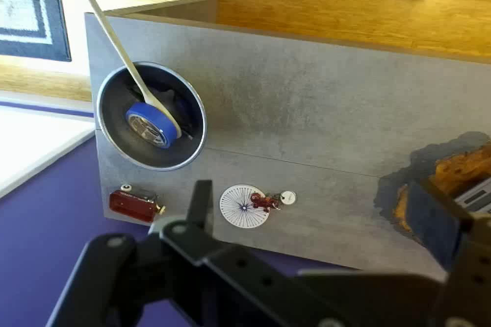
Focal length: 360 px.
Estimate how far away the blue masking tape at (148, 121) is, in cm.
60.9
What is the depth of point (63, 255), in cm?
79.1
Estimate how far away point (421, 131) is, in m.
0.61
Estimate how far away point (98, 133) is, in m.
0.73
